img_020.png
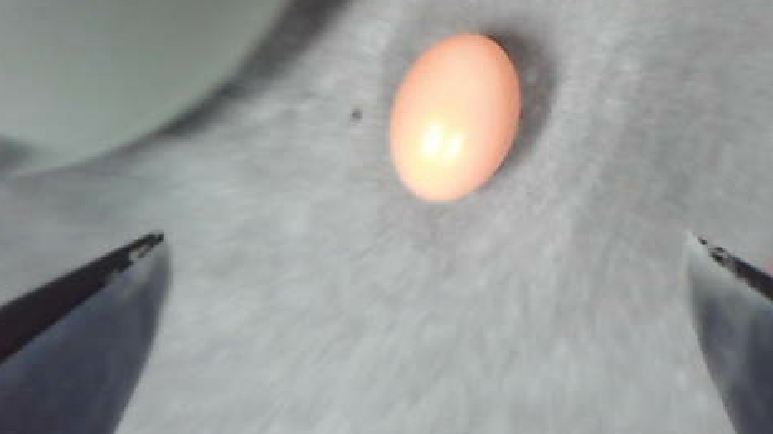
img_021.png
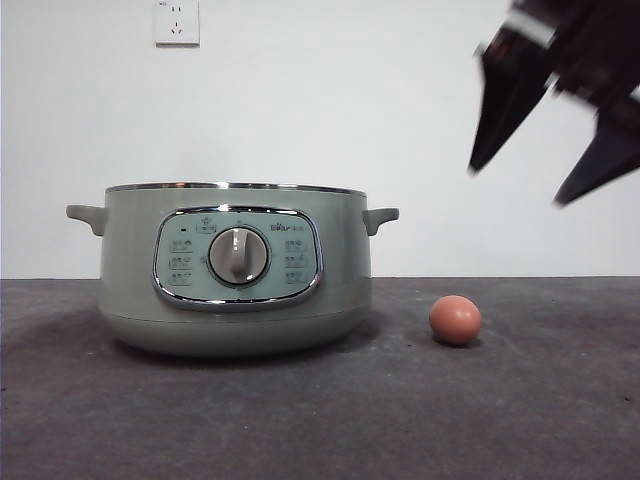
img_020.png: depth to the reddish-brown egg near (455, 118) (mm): 242
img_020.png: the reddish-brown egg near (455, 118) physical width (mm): 44
